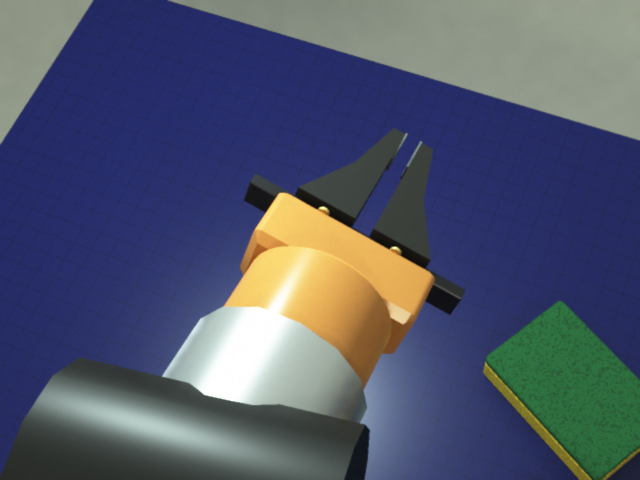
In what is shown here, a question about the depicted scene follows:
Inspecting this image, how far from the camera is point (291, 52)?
807mm

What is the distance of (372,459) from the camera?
65.6cm

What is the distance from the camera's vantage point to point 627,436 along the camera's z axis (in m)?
0.628

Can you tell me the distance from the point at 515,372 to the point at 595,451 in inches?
2.58

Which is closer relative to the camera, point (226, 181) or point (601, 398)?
point (601, 398)

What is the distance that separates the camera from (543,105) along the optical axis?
159.4 cm

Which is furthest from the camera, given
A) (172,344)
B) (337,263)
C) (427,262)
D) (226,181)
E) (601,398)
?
(226,181)

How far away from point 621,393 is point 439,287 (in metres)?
0.247

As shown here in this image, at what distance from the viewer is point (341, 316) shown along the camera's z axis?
39.3 cm

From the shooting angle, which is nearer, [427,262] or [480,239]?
[427,262]

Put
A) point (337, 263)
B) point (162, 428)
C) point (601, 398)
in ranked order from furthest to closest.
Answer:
point (601, 398)
point (337, 263)
point (162, 428)

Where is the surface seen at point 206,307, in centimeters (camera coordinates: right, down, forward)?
(-7.6, 4.5, 71.1)

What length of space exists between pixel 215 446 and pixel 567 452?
1.162 ft

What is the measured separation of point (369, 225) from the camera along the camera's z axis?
0.733 meters

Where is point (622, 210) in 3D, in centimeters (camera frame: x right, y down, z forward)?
(20.6, -2.0, 72.7)

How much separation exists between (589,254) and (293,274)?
0.366m

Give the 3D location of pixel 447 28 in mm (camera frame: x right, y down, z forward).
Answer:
(199, -331, 1672)

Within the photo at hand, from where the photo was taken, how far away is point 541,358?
654 millimetres

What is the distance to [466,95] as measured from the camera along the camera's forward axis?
2.556 ft

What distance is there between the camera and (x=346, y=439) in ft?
1.112

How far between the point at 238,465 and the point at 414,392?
0.361m

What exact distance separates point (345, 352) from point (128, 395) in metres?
0.084
